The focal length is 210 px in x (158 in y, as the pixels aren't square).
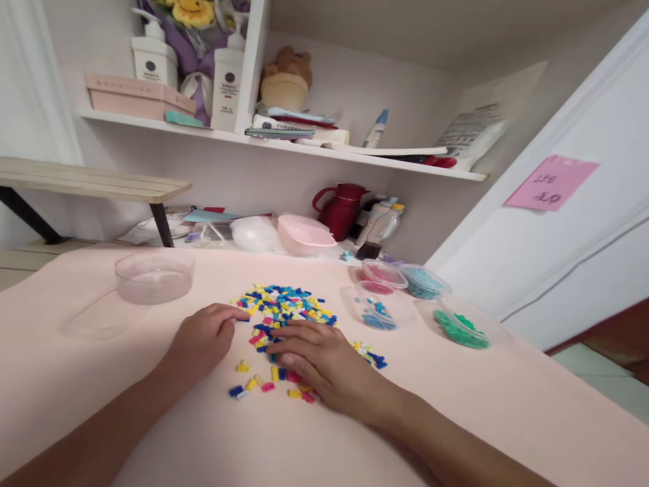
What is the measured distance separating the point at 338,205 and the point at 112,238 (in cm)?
69.7

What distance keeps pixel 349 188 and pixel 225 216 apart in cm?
46.6

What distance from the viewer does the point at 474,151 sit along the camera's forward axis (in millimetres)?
564

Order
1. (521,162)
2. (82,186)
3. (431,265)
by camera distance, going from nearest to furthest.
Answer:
(82,186), (521,162), (431,265)

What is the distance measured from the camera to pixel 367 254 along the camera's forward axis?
28.00 inches

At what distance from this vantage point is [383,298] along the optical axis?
1.664 ft

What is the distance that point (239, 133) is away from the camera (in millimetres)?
377

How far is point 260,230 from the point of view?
0.599 m

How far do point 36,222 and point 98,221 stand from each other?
0.099 meters

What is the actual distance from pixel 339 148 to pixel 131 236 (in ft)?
1.876

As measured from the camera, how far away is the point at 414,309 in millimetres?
498

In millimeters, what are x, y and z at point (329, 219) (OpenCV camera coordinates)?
(14, -118, 814)

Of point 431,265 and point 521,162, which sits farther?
point 431,265

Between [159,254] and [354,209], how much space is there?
659mm

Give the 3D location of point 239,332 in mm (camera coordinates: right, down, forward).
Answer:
(-125, 176, 303)

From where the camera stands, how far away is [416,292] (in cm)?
55.5

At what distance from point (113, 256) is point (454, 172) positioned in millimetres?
741

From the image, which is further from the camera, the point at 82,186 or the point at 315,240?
the point at 315,240

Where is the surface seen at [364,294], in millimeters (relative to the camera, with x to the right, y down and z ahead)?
(78, 143, 492)

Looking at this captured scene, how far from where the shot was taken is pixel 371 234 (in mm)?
786

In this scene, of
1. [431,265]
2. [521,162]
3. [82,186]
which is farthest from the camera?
[431,265]

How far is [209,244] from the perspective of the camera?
49.6 centimetres
